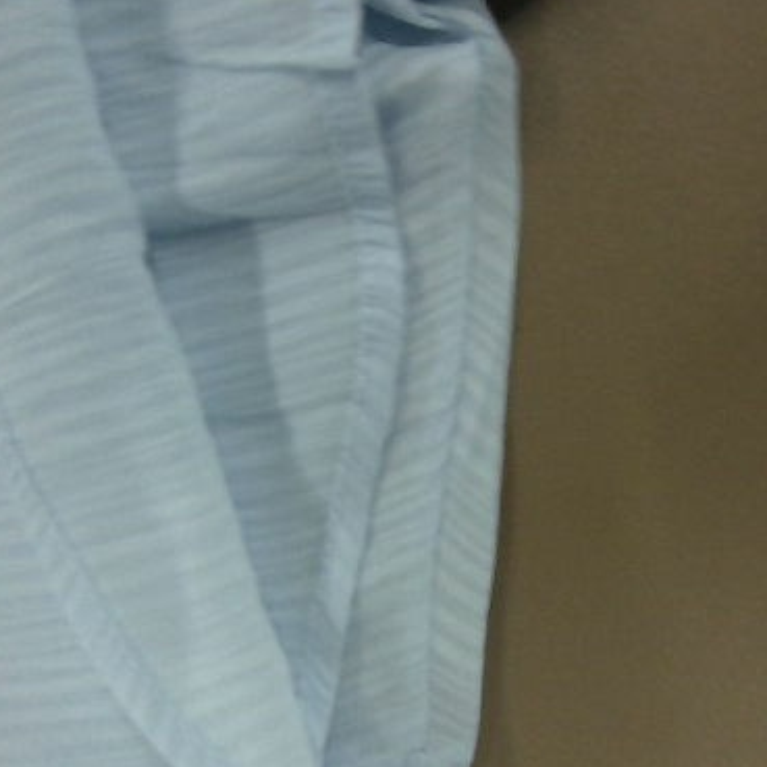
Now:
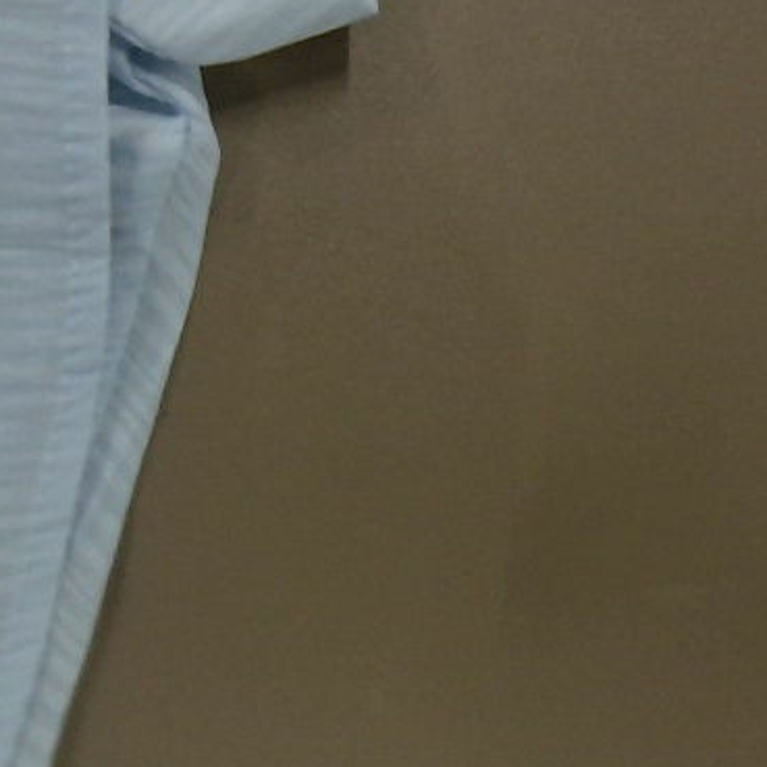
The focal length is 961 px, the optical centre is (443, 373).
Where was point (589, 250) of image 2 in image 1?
out of view
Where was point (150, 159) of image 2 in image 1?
[453, 89]
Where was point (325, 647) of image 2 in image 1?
[718, 524]
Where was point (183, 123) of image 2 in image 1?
[475, 45]
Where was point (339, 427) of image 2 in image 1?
[688, 307]
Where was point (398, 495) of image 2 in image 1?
[763, 364]
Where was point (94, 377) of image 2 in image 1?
[448, 309]
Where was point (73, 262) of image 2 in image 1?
[407, 208]
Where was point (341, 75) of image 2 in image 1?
out of view
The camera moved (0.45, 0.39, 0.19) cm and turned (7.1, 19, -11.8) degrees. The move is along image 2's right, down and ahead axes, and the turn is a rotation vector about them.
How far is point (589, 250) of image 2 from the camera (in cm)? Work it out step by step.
Same point in image 1: out of view, so can't triangulate
Depth ≈ 21.9 cm
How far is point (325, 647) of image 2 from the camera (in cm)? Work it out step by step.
Same point in image 1: (718, 524)
Lens distortion: small
Corrected for the turn = (718, 524) rotated by (-7.1, -19, 11.8) degrees = (348, 663)
Shift in x = 348 - 325 = 23 px
Pixels from centre = 348 - 443 = -95 px
Depth = (focal length × move right - pixels from centre × move ahead) / shift = (961 × 0.45 - (-95) × 0.19) / 23 = (432.45 - (-18.05)) / 23 = 450.5 / 23 = 19.6 cm
